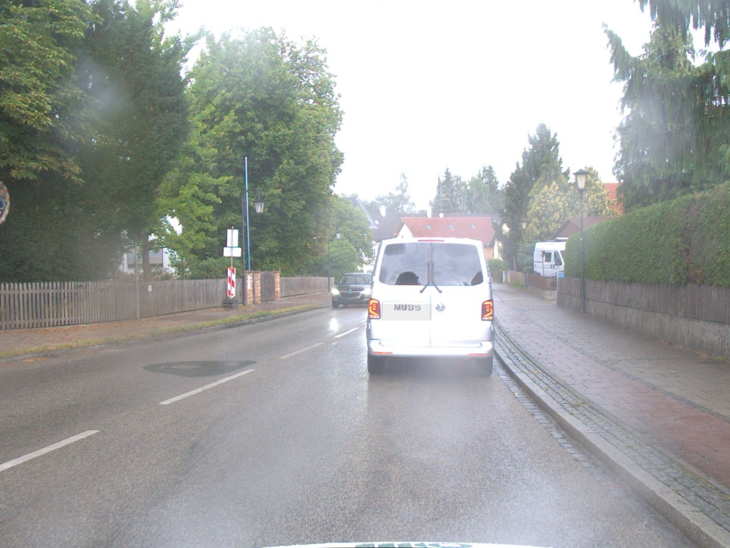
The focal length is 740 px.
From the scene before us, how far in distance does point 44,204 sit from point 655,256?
13.4 metres

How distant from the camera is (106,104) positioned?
1761 centimetres

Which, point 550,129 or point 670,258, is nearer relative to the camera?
point 670,258

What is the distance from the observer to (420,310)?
10.2 meters

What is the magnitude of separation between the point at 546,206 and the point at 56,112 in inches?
1511

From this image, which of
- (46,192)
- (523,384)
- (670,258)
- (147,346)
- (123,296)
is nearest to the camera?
(523,384)

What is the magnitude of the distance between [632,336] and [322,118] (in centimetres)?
3265

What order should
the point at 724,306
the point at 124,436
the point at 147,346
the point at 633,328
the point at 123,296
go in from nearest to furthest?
the point at 124,436 → the point at 724,306 → the point at 147,346 → the point at 633,328 → the point at 123,296

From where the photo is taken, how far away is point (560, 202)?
159 feet

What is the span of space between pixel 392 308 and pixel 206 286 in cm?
1704

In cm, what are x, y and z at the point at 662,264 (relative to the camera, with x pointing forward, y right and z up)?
(1403, 569, 17)

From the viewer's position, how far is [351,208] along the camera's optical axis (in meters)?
77.1

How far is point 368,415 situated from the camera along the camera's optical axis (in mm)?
7817

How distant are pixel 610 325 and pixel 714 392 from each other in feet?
30.5

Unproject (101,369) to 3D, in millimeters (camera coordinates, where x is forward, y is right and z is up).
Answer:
(11054, -3931, -1361)

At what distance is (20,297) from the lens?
54.4 feet

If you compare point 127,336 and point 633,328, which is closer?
point 127,336

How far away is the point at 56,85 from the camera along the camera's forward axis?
47.7 ft

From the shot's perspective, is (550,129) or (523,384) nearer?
(523,384)

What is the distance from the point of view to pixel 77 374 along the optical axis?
10514 mm

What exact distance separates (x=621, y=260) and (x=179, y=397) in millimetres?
11729

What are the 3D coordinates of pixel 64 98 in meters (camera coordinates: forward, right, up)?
(14.68, -5.96, 3.31)

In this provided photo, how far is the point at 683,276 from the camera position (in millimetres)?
12873
